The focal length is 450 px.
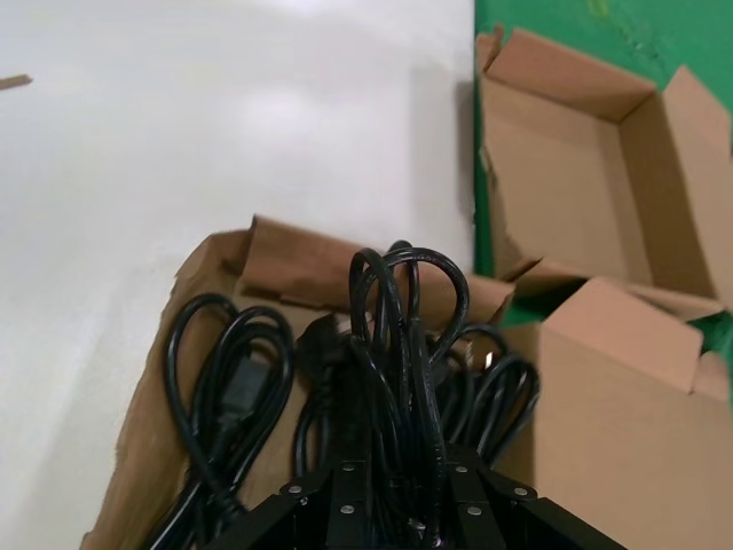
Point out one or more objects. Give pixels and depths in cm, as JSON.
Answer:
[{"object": "moulded plug", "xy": [235, 384], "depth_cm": 25.2}]

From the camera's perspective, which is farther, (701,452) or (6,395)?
(701,452)

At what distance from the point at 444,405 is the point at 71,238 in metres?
0.255

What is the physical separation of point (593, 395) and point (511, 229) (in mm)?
138

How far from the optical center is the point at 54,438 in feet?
0.779

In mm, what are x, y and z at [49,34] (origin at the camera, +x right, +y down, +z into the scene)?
(-239, -182, 333)

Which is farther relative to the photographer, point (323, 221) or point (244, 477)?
point (323, 221)

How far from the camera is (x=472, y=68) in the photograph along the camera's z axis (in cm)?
46.3

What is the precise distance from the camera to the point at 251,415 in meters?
0.249

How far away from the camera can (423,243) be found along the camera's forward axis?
360mm

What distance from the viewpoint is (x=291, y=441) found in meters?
0.268

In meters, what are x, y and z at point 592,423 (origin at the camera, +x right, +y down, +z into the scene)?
(0.161, 0.105, 0.320)

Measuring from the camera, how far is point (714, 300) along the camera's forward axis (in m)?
0.362

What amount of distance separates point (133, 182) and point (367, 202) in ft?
0.555

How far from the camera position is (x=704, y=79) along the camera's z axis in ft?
1.973

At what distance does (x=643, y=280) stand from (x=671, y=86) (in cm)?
21.8

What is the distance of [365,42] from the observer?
0.431 m
